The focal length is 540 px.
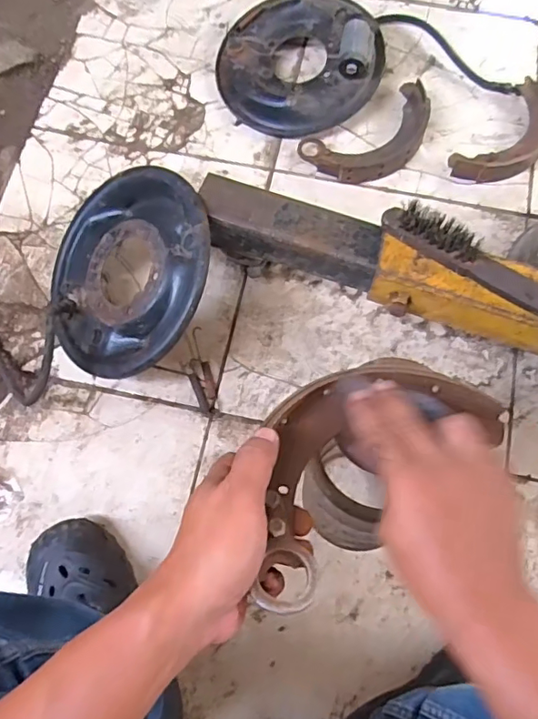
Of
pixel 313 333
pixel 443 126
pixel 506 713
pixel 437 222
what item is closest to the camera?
pixel 506 713

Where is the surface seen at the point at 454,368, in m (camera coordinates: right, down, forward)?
(0.262, 0.012, 0.753)

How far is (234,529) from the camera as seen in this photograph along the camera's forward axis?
28.9cm

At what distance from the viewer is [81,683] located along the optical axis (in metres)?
0.247

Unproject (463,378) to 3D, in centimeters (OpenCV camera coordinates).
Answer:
(27.3, 2.6, 74.9)

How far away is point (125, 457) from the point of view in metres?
0.717

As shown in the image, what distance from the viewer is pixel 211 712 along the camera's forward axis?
0.620 meters

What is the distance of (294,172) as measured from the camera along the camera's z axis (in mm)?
853

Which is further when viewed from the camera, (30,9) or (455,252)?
(30,9)

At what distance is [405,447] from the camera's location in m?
0.332

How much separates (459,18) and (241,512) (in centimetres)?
100.1

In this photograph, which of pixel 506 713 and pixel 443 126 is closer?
pixel 506 713

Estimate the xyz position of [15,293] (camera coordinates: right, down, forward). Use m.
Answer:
(-0.373, -0.097, 0.803)

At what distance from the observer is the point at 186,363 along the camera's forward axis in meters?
0.757

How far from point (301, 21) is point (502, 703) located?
959mm

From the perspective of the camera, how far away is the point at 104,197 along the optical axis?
0.743 meters

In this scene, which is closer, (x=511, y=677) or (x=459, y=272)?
(x=511, y=677)

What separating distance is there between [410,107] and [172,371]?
0.561 meters

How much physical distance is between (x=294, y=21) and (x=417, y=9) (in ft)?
0.754

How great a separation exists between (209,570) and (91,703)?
78 mm

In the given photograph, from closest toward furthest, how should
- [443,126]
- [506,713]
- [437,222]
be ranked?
[506,713]
[437,222]
[443,126]

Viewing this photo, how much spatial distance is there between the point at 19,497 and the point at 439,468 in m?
0.587

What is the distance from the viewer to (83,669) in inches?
9.86
